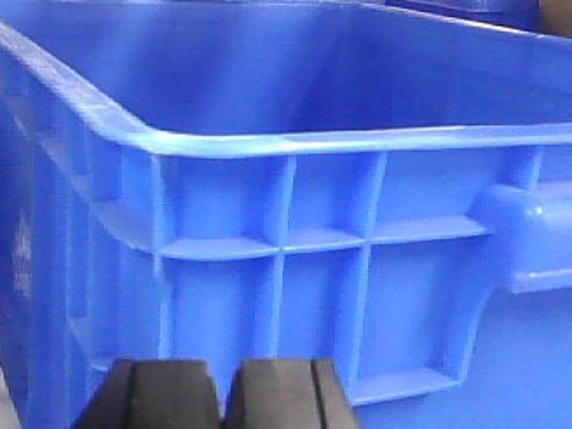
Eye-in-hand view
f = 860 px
> Work out how far point (304, 70) is from the camera's viewpoint. Reply in plain English.
Depth: 68.3 centimeters.
> Going by depth from the camera, is point (475, 365) the nearer one relative to point (138, 143)? (yes/no)
No
> Range to point (370, 150)? Reply in plain English.
Looks like 23.0 centimeters.
> Estimate the real-world distance between point (475, 365) and point (539, 238). Reply in plain English.
I get 5.2 centimeters.
> Estimate how far from the lens point (539, 238) is. Reply in plain English.
24.9 centimeters, roughly.
> Depth of point (224, 332) from the viewer? Reply in plain English.
23.6 centimeters from the camera.
> How far is point (86, 318) from me, looking through this camera? Reply in plain English.
26.8 centimeters, roughly.
> Give an estimate of the distance between point (304, 70) and point (370, 150). Reply in plain English.
Close to 46.3 centimeters.
